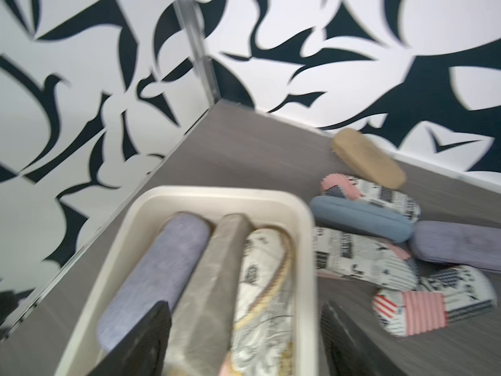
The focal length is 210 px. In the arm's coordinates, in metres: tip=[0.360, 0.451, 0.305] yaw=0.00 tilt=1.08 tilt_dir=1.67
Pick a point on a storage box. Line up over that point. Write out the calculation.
Storage box: pixel (220, 193)
Spot straight below the gripper: (273, 329)
Gap right in the image ≈ -0.059 m
Gap up in the image ≈ 0.137 m
Image right, in the arm's axes = (cos(yaw), sin(yaw)) = (cos(0.00), sin(0.00)) = (1.000, 0.000)
Image up, in the arm's axes = (-sin(yaw), cos(yaw)) = (0.000, 1.000)
Move = gap right × image right + gap up × image up = -0.059 × (1.000, 0.000) + 0.137 × (0.000, 1.000) = (-0.059, 0.137) m
New position = tip + move = (0.360, 0.451) + (-0.059, 0.137) = (0.301, 0.588) m
Distance to move = √((-0.059)² + 0.137²) = 0.149 m
Lined up before moving (within 0.02 m)? 0.149 ≥ 0.02, so no
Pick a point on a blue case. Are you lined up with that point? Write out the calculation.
Blue case: pixel (359, 218)
Spot straight below the gripper: (273, 329)
Gap right in the image ≈ 0.141 m
Gap up in the image ≈ 0.149 m
Image right, in the arm's axes = (cos(yaw), sin(yaw)) = (cos(0.00), sin(0.00)) = (1.000, 0.000)
Image up, in the arm's axes = (-sin(yaw), cos(yaw)) = (0.000, 1.000)
Move = gap right × image right + gap up × image up = 0.141 × (1.000, 0.000) + 0.149 × (0.000, 1.000) = (0.141, 0.149) m
New position = tip + move = (0.360, 0.451) + (0.141, 0.149) = (0.501, 0.600) m
Distance to move = √(0.141² + 0.149²) = 0.205 m
Lined up (within 0.02 m)? 0.205 ≥ 0.02, so no
